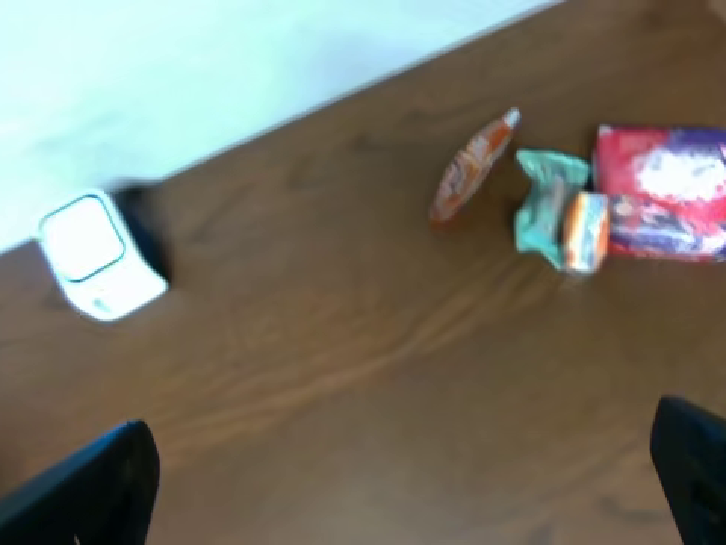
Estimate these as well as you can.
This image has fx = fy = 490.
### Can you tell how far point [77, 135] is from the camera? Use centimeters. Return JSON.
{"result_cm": 55.3}

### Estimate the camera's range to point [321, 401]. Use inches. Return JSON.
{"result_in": 19.6}

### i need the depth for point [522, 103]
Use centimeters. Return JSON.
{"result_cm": 57.7}

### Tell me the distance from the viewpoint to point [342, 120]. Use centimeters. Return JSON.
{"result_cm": 62.6}

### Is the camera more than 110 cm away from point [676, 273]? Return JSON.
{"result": false}

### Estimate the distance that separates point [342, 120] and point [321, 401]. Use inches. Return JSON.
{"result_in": 13.7}

